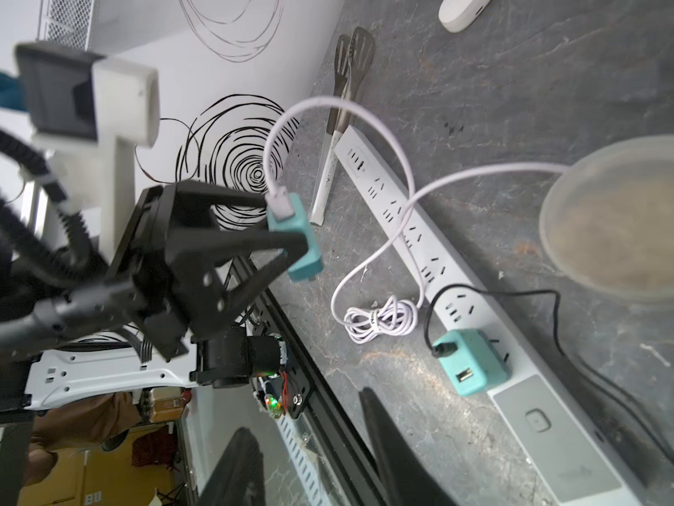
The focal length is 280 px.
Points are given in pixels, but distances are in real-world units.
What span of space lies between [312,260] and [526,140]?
0.275 meters

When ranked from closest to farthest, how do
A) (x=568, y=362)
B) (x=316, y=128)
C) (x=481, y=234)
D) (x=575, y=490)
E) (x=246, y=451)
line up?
(x=246, y=451) → (x=575, y=490) → (x=568, y=362) → (x=481, y=234) → (x=316, y=128)

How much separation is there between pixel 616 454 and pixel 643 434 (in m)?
0.022

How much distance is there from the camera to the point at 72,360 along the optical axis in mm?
336

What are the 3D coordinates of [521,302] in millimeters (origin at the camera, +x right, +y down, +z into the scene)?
(173, 43, 279)

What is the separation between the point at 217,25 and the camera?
0.519m

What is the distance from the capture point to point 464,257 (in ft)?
1.067

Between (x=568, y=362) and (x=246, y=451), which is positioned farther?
(x=568, y=362)

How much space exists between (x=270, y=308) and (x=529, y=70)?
0.488 meters

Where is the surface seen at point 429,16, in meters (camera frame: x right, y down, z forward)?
(0.133, -0.321, 0.418)

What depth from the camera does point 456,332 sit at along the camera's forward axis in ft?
0.832

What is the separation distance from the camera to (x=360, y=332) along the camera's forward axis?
1.243ft

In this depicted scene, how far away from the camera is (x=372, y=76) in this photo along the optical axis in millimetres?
505

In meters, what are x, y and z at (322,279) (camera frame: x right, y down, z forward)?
(-0.025, 0.040, 0.464)

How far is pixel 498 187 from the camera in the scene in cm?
32.7

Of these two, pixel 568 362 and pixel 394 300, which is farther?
pixel 394 300

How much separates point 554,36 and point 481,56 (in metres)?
0.072

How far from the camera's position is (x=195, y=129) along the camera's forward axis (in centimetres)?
57.0

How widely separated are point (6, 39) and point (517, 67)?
70.2 cm

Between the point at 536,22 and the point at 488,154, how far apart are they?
13.1 cm

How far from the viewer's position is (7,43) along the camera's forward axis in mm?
389

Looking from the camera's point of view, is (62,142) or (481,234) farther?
(481,234)

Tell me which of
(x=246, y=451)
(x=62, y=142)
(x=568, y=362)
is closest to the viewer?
(x=246, y=451)
